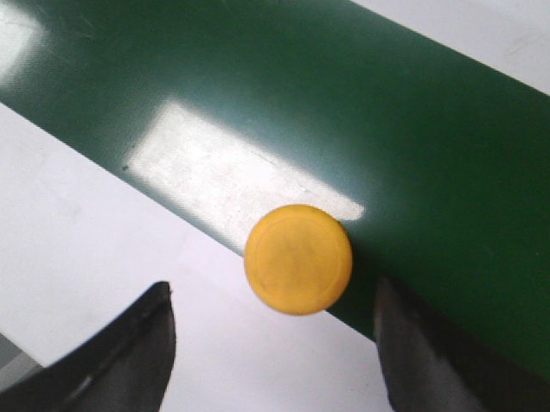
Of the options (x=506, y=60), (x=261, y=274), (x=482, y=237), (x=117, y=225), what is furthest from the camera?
(x=117, y=225)

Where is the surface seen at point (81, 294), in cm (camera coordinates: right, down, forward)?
(-14.1, 6.4, 31.3)

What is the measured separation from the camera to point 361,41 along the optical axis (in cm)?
22.6

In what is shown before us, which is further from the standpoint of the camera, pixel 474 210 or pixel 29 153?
pixel 29 153

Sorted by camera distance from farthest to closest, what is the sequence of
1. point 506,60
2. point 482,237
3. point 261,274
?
point 506,60, point 482,237, point 261,274

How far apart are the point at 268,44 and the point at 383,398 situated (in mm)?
228

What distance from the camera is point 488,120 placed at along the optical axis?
0.213 metres

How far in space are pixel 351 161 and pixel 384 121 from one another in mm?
26

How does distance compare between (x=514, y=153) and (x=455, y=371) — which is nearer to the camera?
(x=455, y=371)

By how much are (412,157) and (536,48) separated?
0.136m

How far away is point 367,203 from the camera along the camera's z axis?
0.219 meters

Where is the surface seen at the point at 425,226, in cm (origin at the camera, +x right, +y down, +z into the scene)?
(7.5, 1.0, 21.4)

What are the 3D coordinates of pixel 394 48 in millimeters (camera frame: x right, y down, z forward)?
(63, -82, 222)

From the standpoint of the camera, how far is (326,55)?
22.8 centimetres

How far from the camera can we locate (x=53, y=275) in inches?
12.56

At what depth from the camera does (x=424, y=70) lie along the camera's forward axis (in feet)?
0.720

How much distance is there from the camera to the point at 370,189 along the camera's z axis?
0.219 meters

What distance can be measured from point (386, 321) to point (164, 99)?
0.185 metres

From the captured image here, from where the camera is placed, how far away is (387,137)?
220 mm

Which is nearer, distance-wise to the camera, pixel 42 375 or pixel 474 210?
pixel 42 375

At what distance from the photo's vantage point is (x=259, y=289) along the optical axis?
0.487 ft

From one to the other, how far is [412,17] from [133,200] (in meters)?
0.234

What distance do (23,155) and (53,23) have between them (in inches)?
4.77
